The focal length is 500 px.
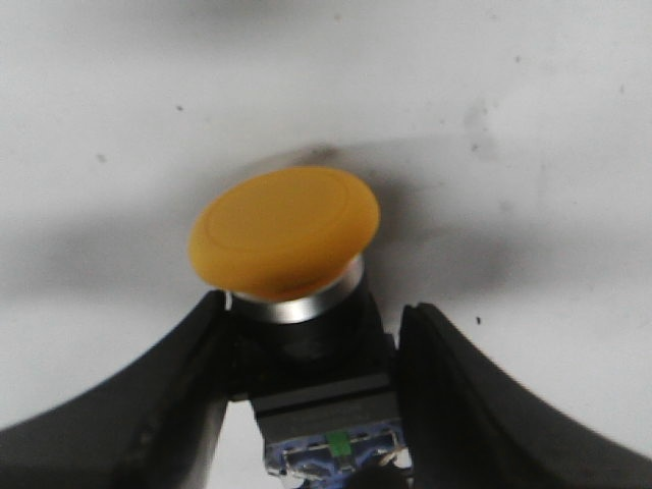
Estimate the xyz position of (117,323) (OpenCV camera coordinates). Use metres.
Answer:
(-0.057, 0.027, 0.136)

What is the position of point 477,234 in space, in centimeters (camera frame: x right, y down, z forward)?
(4.1, 0.4, 13.7)

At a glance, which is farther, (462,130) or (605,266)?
(605,266)

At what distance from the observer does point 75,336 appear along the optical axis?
0.14 m

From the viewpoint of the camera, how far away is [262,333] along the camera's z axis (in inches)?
4.26

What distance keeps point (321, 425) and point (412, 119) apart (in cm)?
7.5

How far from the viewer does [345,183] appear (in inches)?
4.39

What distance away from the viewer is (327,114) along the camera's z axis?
11.8 centimetres

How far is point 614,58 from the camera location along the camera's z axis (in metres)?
0.12

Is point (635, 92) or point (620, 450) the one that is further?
point (635, 92)

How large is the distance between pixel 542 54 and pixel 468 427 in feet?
0.28

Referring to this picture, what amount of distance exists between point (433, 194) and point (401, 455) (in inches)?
2.58

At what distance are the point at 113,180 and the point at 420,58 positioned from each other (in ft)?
0.25

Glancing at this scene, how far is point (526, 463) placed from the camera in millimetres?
65

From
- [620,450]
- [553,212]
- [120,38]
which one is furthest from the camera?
[553,212]

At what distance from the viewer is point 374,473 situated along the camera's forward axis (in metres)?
0.12

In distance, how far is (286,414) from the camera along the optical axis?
11.4cm

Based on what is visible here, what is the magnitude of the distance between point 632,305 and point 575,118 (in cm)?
6.6

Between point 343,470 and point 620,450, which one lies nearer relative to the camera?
point 620,450

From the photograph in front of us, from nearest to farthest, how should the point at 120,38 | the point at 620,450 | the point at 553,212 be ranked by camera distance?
1. the point at 620,450
2. the point at 120,38
3. the point at 553,212

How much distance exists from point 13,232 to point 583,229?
14.8cm

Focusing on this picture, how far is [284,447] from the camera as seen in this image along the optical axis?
0.12 m

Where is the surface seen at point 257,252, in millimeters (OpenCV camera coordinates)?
(-14, 6, 100)
